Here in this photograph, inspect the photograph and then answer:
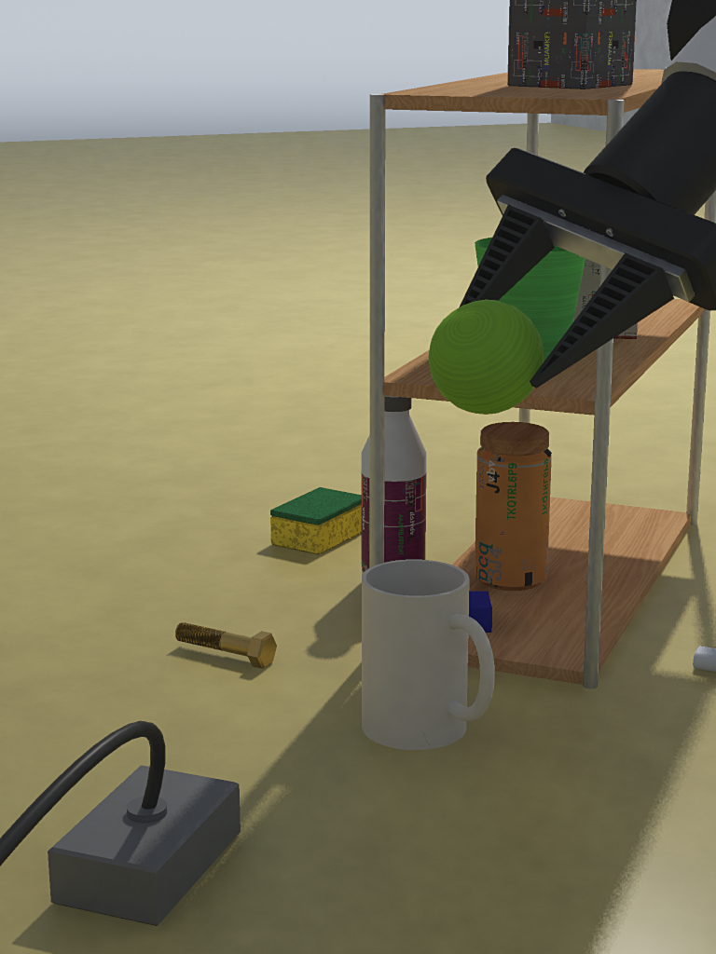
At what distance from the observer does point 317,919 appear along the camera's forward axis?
0.922 meters

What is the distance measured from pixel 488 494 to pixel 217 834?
481mm

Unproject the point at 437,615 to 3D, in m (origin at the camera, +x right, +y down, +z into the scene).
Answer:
(0.054, 0.095, 1.098)

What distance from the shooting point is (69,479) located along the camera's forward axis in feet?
5.718

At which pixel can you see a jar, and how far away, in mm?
[513, 506], 1362 mm

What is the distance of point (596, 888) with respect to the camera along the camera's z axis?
952 millimetres

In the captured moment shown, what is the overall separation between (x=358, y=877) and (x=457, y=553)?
0.580 meters

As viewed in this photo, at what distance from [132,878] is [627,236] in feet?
1.471

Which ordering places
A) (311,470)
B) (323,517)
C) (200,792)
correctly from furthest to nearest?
(311,470), (323,517), (200,792)

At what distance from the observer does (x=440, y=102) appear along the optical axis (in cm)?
114.5

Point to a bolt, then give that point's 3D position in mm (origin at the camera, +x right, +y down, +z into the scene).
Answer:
[230,643], at (-100, 131, 1268)

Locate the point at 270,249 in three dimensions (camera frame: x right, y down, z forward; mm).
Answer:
(-177, -462, 3256)

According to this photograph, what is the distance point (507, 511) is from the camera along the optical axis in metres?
1.364

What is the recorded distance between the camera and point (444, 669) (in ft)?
3.649

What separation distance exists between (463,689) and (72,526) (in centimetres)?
58.7

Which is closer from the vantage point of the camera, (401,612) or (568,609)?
(401,612)

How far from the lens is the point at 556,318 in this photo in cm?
127.1

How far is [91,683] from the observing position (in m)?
1.233

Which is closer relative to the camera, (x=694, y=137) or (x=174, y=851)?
(x=694, y=137)
